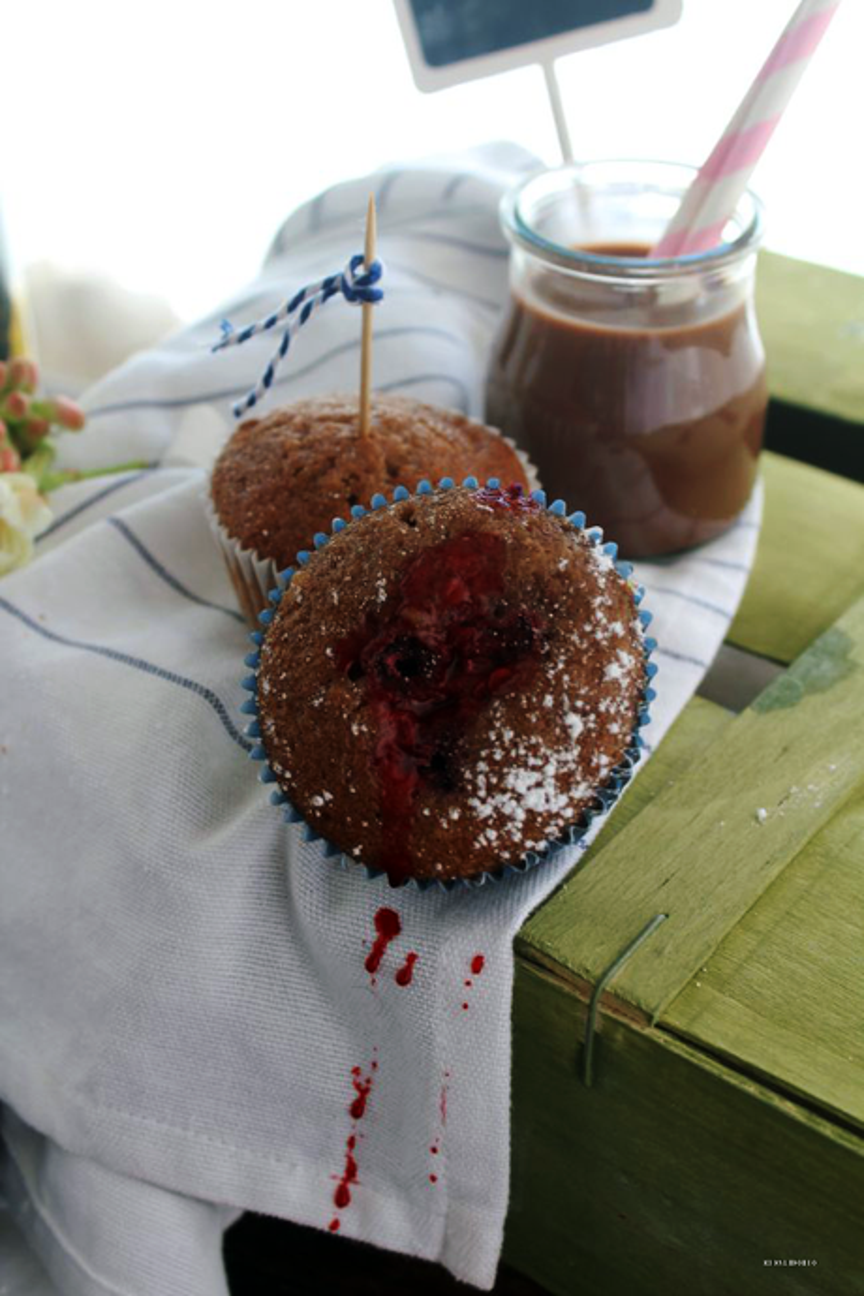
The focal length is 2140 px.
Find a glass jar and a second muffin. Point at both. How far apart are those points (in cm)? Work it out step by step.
Glass jar: pixel (630, 354), depth ≈ 46.2 cm
Second muffin: pixel (331, 474), depth ≈ 44.8 cm
Gap in the image plane ≈ 6.9 cm
Depth gap = 46.2 - 44.8 = 1.4 cm
Total distance = √(gap in the image plane² + depth gap²) = √(6.9² + 1.4²) = 7.0 cm
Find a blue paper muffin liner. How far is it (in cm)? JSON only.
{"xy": [530, 857], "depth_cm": 39.2}
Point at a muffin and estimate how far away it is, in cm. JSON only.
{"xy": [449, 682], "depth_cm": 38.1}
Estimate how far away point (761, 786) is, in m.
0.425
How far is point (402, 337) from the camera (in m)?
0.539
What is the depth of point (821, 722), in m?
0.441
